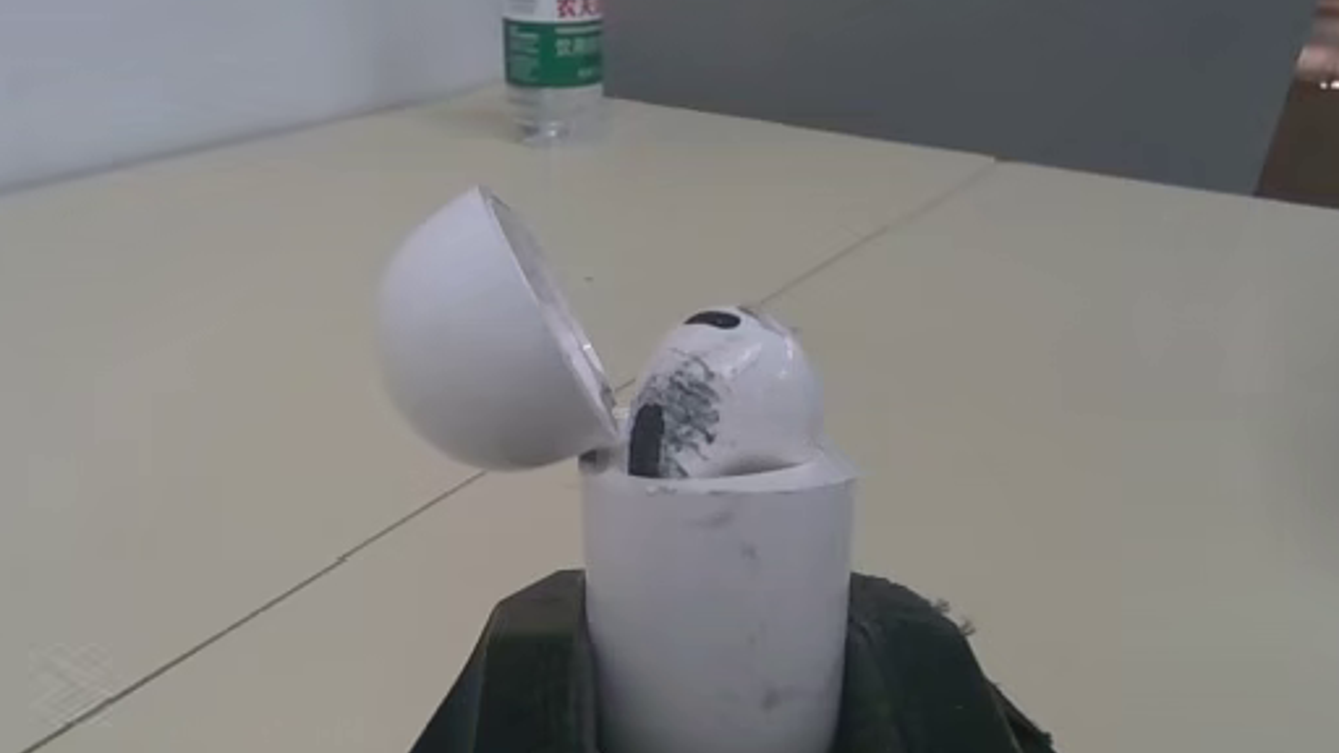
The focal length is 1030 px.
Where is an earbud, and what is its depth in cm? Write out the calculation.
Position in the image: (728, 406)
Edge pixels: (639, 393), (817, 393)
Size in pixels = 817 - 639 = 178 px
True size ≈ 1.3 cm
Distance = focal length · true size / size in pixels = 1030 · 1.3 / 178 = 7.5 cm
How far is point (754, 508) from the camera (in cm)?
7.0
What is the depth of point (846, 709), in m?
0.078
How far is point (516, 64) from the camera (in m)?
0.655
